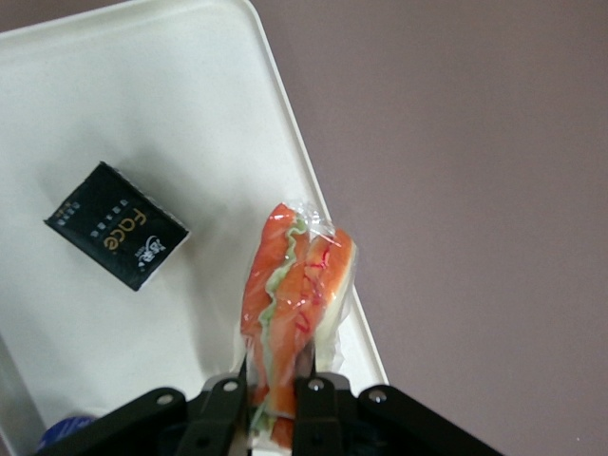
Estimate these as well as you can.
**closer to camera: pixel (x=38, y=177) or the sandwich located at (x=295, y=303)? Answer in a sentence.**
I'd say the sandwich located at (x=295, y=303).

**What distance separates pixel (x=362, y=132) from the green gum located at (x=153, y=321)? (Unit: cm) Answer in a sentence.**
I'd need a view that shows the green gum, and this one doesn't.

**Please determine how far apart pixel (x=558, y=215) and pixel (x=406, y=309) are. (Unit: cm) Tell me briefly.**
Best guess: 17.1 centimetres.

**how about pixel (x=253, y=45), is it farther than 46 centimetres from the camera**
no

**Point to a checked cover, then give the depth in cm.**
I don't see a checked cover.

